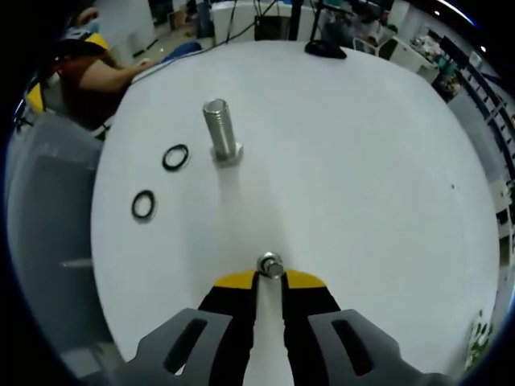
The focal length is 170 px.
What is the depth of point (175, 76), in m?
0.24
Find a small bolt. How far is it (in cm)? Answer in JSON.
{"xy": [269, 264], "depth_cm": 12.8}
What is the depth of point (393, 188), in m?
0.16
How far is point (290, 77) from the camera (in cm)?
22.9
